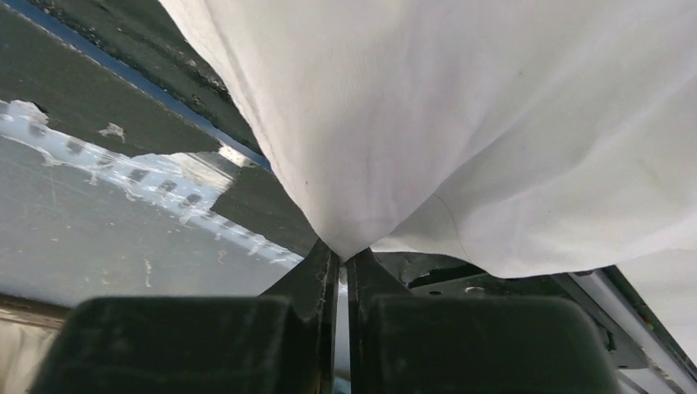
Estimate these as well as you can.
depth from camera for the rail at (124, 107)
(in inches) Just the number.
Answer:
4.3
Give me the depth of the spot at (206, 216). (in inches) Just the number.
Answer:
6.3
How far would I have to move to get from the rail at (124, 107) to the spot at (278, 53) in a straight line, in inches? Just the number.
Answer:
2.2
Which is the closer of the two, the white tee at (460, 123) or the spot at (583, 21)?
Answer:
spot at (583, 21)
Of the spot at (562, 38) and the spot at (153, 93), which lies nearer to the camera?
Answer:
spot at (562, 38)
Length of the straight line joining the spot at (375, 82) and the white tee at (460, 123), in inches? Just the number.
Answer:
1.1
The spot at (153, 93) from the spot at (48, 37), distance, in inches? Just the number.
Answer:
1.0
